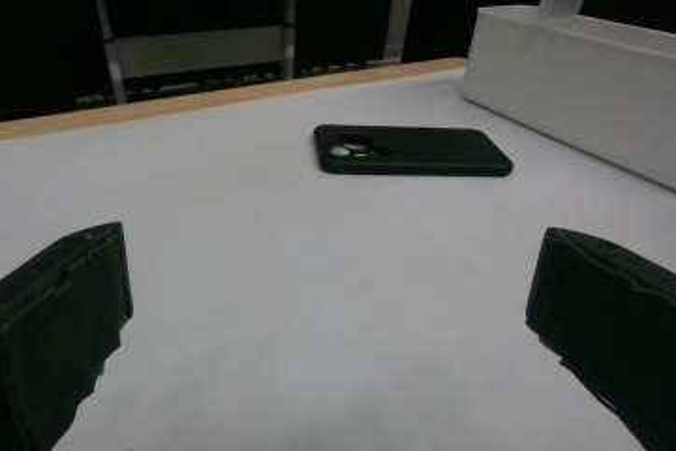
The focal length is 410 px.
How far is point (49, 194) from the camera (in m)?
0.29
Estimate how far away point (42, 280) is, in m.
0.06
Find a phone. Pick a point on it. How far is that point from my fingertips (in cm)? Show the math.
Where the fingertips would meet: at (327, 233), depth ≈ 11.2 cm
Phone: at (361, 149), depth ≈ 35.0 cm
Forward = object depth − fingertip depth = 35.0 − 11.2 = 23.8 cm
Right of the fingertips ≈ 5.0 cm
Down from the fingertips ≈ -6.8 cm
Total distance = √(forward² + right² + down²) = √(23.8² + 5.0² + (-6.8)²) = 25.3 cm
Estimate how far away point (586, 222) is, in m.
0.29
